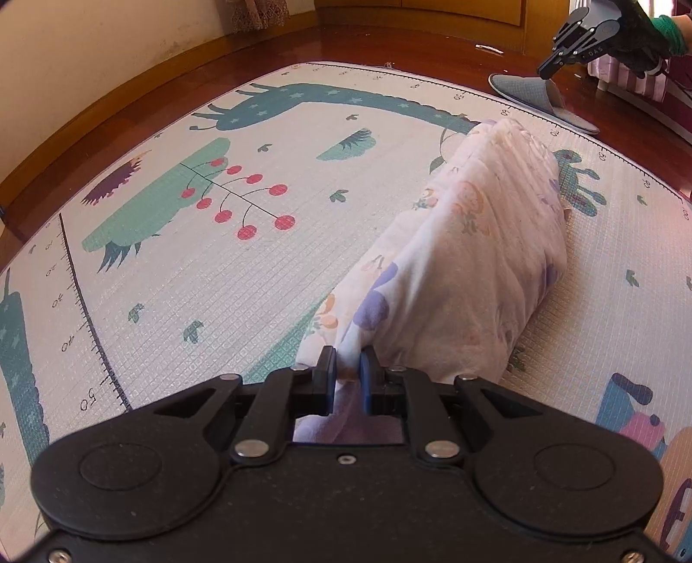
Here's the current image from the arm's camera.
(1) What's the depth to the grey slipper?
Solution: Around 50.9 centimeters
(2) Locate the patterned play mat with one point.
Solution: <216, 282>
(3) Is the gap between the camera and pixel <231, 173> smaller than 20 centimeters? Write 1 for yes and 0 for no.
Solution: 0
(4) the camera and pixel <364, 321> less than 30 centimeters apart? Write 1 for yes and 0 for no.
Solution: 1
